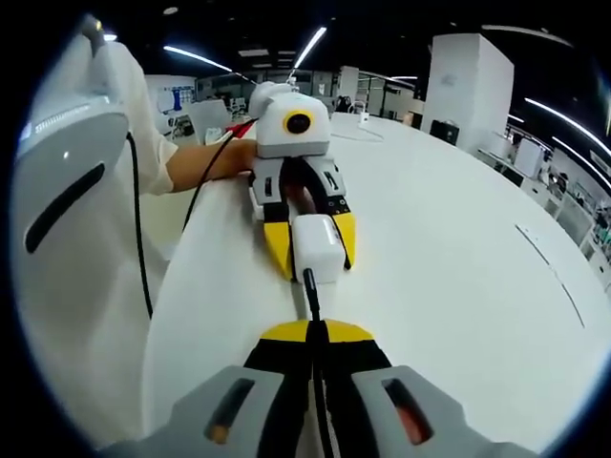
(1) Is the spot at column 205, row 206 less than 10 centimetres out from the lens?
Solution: no
